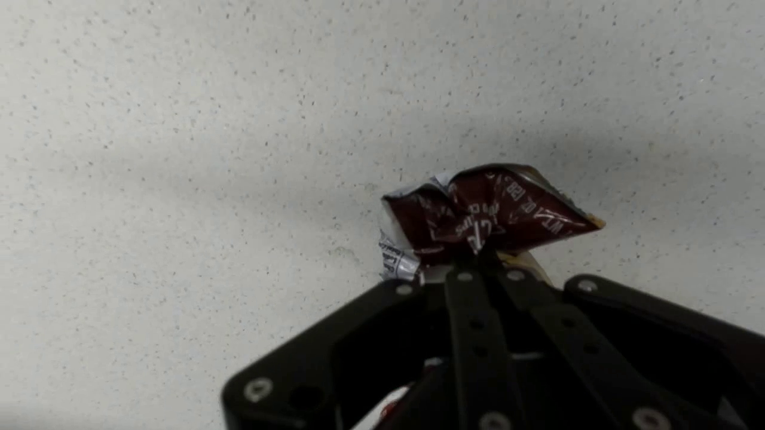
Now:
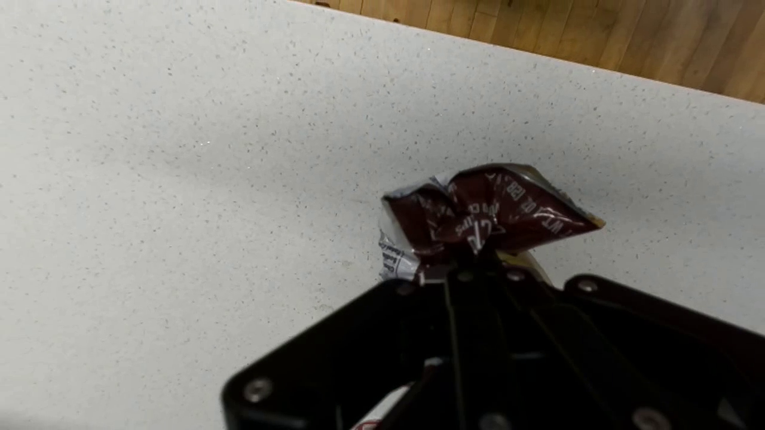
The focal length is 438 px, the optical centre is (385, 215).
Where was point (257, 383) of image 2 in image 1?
on the gripper
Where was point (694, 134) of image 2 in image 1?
out of view
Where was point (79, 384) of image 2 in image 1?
[41, 358]
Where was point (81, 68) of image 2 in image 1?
out of view
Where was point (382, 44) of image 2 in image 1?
out of view
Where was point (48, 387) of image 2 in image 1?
[3, 364]
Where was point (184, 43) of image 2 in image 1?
out of view
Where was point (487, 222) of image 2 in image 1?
moved
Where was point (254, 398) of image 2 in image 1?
on the gripper
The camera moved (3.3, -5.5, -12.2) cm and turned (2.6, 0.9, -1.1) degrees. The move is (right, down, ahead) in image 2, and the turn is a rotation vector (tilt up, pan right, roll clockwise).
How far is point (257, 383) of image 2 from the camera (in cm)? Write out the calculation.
Match in image 1: it moves with the camera, so can't triangulate
Estimated depth ≈ 8.8 cm
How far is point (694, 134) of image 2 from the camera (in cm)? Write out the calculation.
Match in image 1: out of view, so can't triangulate
Estimated depth ≈ 37.4 cm
